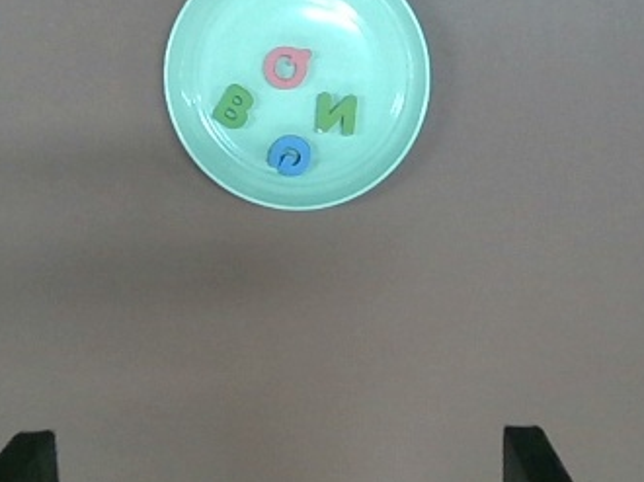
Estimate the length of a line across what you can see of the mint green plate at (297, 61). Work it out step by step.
Actual span ≈ 19.8 cm
Edge pixels: (164, 77), (430, 77)
Span in pixels = 430 − 164 = 266 px
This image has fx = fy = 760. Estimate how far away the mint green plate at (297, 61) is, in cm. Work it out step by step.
Depth = focal length × actual span ÷ span in pixels = 760 × 19.8 ÷ 266 = 56.6 cm
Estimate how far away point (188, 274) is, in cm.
61.7
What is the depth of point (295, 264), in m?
0.613
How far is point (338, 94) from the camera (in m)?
0.583
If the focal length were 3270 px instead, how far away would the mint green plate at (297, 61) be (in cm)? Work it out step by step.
Depth = focal length × actual span ÷ span in pixels = 3270 × 19.8 ÷ 266 = 243.4 cm
